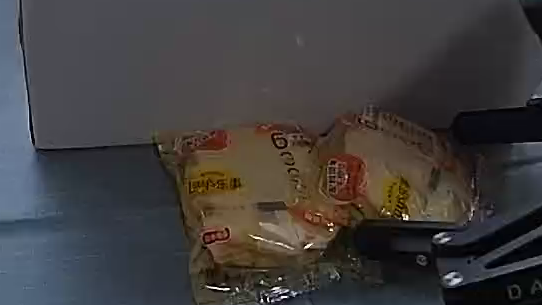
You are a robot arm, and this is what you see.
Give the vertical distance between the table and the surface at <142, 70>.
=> 1.9 inches
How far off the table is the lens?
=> 8.6 inches
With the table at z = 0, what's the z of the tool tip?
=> 4.0 inches
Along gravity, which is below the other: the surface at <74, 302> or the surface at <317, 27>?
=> The surface at <74, 302>
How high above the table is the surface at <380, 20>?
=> 3.0 inches
